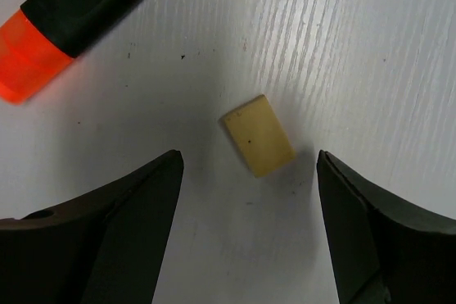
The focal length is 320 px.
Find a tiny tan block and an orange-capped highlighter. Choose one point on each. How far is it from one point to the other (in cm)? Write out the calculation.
Tiny tan block: pixel (255, 134), depth ≈ 14.5 cm
Orange-capped highlighter: pixel (91, 7), depth ≈ 12.6 cm
Gap in the image plane ≈ 8.2 cm
Depth gap = 14.5 − 12.6 = 1.9 cm
Total distance = √(gap in the image plane² + depth gap²) = √(8.2² + 1.9²) = 8.4 cm
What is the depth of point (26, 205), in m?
0.15
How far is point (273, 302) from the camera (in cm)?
17.5
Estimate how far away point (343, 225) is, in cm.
10.4
